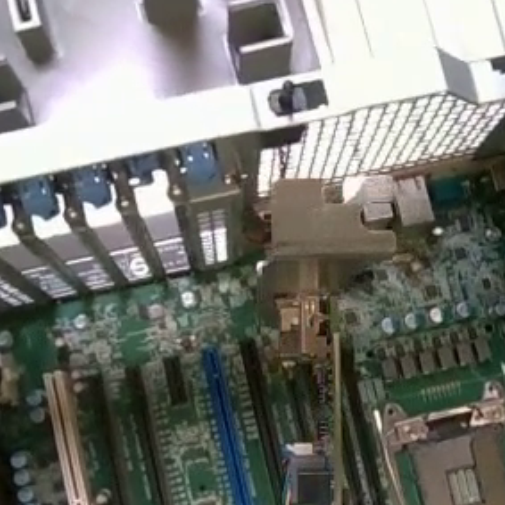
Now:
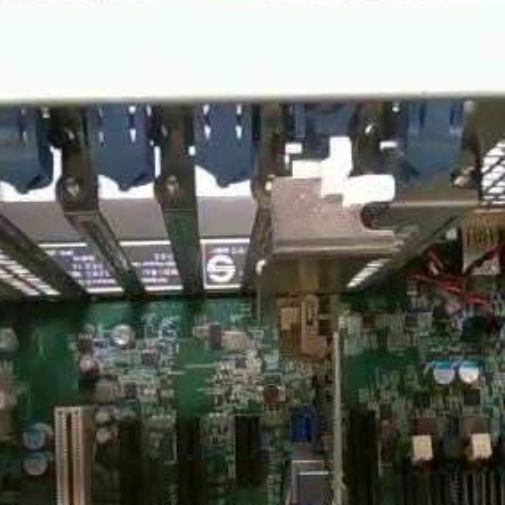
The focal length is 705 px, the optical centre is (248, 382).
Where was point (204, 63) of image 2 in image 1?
[61, 154]
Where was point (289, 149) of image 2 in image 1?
[132, 182]
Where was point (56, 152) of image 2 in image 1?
[7, 207]
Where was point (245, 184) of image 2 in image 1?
[111, 205]
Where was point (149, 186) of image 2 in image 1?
[59, 217]
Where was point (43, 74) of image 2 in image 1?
out of view
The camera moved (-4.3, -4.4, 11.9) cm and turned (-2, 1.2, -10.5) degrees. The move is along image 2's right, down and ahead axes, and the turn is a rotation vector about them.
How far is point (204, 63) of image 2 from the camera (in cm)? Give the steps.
In image 1: (61, 154)
Lens distortion: small
Corrected for the turn = (61, 154) rotated by (2, -1.2, 10.5) degrees = (91, 93)
Shift in x = 91 − 204 = -113 px
Pixels from centre = 91 − 248 = -157 px
Depth = (focal length × move right − pixels from centre × move ahead) / shift = (705 × (-4.3) − (-157) × 11.9) / (-113) = (-3031.5 − (-1868.3)) / (-113) = -1163.2 / (-113) = 10.3 cm
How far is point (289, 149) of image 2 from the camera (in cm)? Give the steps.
In image 1: (132, 182)
Lens distortion: small
Corrected for the turn = (132, 182) rotated by (2, -1.2, 10.5) degrees = (157, 135)
Shift in x = 157 − 289 = -132 px
Pixels from centre = 157 − 248 = -91 px
Depth = (focal length × move right − pixels from centre × move ahead) / shift = (705 × (-4.3) − (-91) × 11.9) / (-132) = (-3031.5 − (-1082.9)) / (-132) = -1948.6 / (-132) = 14.8 cm
